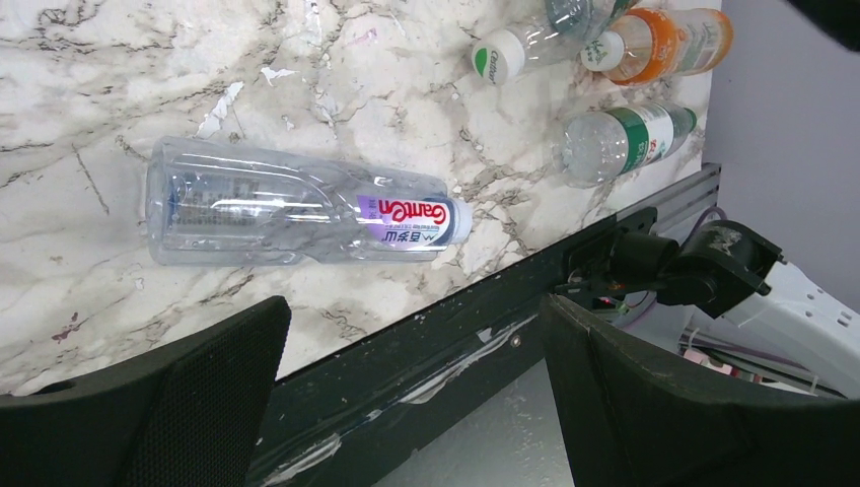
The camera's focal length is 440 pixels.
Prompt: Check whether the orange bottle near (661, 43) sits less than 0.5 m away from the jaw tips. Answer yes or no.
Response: Yes.

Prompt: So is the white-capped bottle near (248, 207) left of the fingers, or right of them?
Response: Left.

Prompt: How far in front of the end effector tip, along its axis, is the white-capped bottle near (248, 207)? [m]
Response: ~0.060 m.

